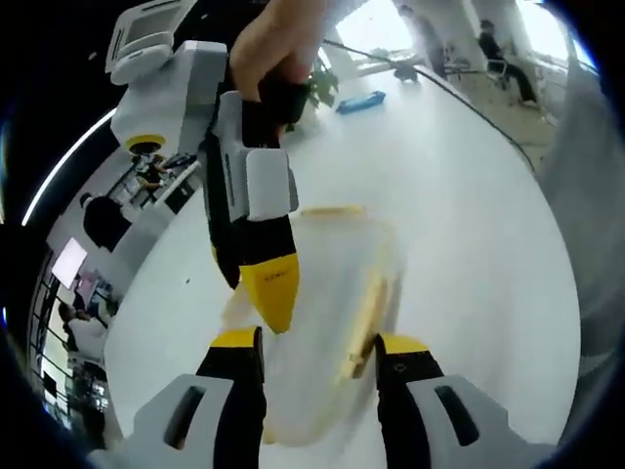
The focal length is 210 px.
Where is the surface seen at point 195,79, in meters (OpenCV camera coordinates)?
(-0.056, -0.071, 0.062)

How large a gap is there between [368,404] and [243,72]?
0.230m

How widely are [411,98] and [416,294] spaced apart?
24.97 inches

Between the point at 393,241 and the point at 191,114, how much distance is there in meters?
0.207

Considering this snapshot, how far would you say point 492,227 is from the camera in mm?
157

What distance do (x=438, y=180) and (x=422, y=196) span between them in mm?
41

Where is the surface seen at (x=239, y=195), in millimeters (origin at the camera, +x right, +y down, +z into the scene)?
(-34, -17, 84)

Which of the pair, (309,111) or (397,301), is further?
(309,111)

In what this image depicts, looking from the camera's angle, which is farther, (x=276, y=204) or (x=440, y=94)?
(x=440, y=94)

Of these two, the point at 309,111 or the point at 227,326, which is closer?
the point at 227,326

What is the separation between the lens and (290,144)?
631 mm

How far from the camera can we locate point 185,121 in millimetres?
73

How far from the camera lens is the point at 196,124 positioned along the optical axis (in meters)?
0.082

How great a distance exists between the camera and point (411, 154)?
0.299 m

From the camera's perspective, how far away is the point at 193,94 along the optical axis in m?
0.064

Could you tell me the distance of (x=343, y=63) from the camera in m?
3.062

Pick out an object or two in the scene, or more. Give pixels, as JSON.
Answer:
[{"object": "yellow latch", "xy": [363, 327]}, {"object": "clear container", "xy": [327, 313]}]

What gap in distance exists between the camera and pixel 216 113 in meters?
0.080
